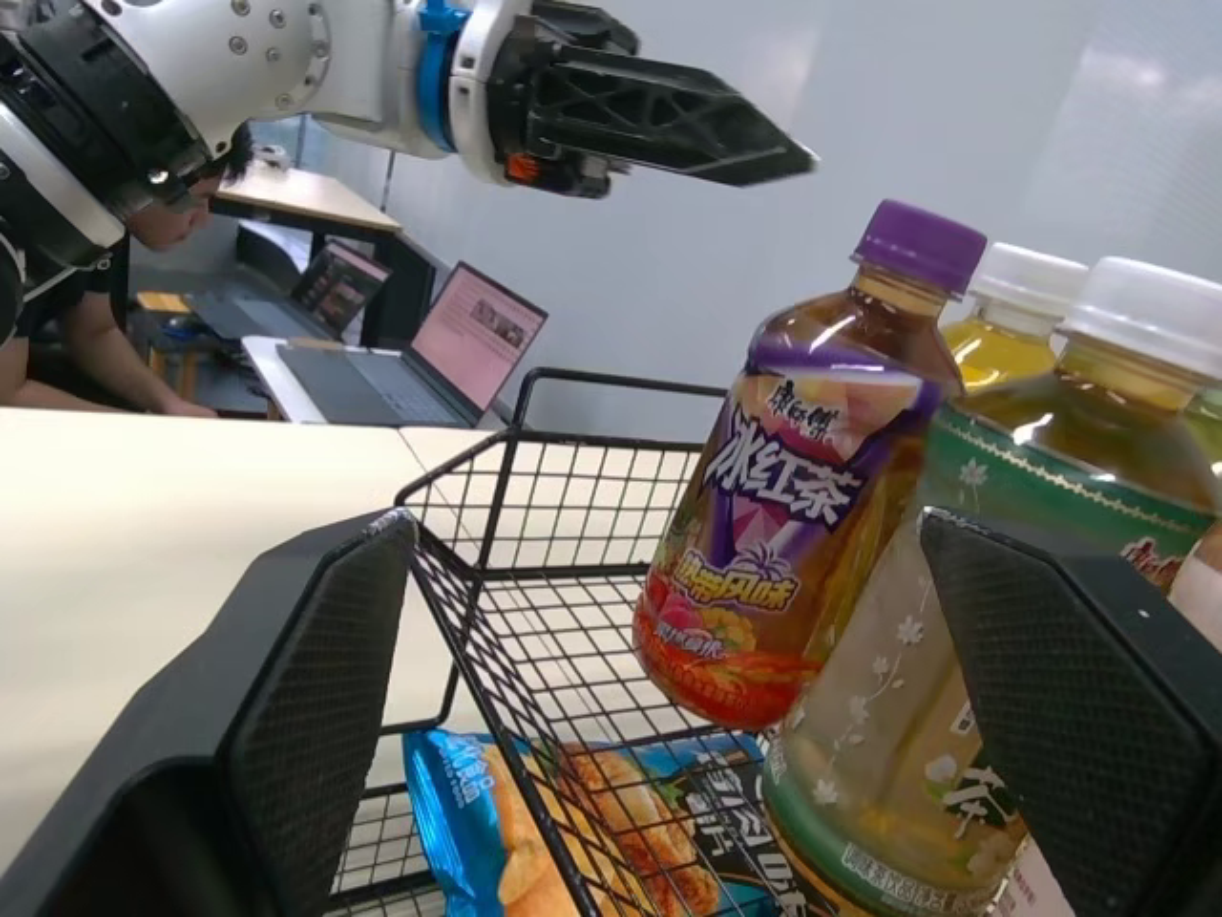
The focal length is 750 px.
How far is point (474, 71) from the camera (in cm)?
24.9
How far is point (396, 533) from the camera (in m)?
0.094
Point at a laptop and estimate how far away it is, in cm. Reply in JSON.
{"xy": [459, 346], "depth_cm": 123.2}
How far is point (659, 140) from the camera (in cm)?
23.3
